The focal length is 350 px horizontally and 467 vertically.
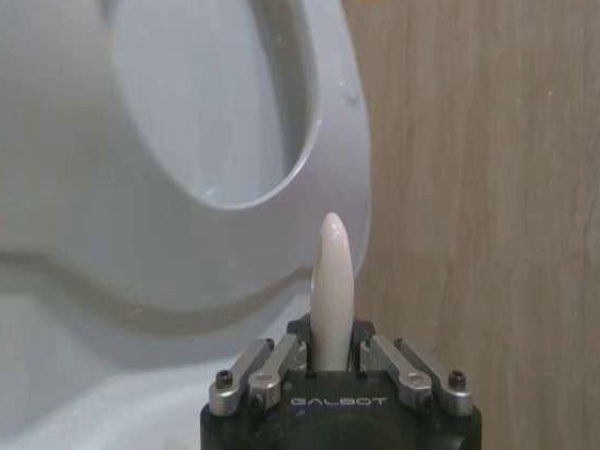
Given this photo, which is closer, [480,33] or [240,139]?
[240,139]

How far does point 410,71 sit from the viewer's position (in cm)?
70.4

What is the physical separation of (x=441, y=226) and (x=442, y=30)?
29.0 cm

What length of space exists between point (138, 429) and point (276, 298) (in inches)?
5.20

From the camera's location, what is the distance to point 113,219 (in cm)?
21.7

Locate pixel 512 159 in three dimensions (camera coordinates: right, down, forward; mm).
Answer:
(345, -80, 542)

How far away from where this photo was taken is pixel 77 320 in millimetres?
221

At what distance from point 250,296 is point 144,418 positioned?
101 mm

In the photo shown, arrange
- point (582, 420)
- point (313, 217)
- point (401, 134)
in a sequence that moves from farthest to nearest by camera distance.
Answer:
point (401, 134) → point (582, 420) → point (313, 217)

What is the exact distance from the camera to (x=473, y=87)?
1.979 feet

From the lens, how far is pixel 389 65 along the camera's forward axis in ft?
2.438

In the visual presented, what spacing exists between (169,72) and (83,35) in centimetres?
12.4

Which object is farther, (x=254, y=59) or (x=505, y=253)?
(x=505, y=253)

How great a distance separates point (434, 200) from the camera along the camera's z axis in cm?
63.6

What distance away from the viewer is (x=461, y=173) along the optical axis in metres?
0.603

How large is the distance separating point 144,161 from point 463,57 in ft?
1.964

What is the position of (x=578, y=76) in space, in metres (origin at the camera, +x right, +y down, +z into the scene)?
(0.411, -0.165, 0.487)

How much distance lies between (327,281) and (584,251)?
0.476 metres

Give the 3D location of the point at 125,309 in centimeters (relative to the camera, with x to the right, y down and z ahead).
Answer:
(-11.9, 4.3, 23.9)

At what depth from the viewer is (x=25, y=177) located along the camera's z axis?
0.190m

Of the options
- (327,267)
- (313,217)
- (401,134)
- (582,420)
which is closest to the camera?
(327,267)

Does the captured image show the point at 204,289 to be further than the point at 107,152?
Yes

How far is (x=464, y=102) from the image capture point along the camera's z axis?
0.612 metres
